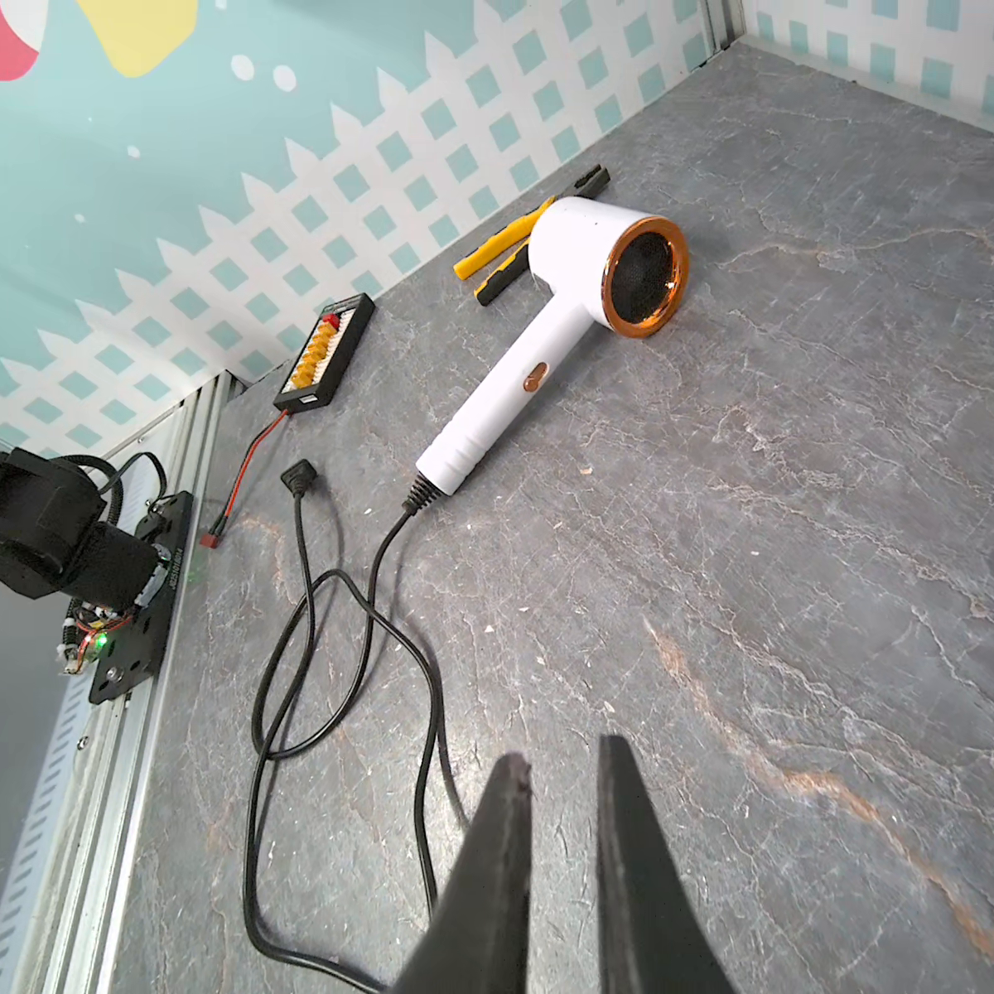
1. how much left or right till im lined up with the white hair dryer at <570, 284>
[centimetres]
It comes to 0.9cm right.
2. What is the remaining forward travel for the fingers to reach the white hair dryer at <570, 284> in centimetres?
Roughly 35.1cm ahead of the tips.
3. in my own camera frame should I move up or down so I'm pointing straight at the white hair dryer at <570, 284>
Up, as the camera sees it.
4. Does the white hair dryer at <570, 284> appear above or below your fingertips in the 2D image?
The white hair dryer at <570, 284> appears above the fingertips in the 2D image.
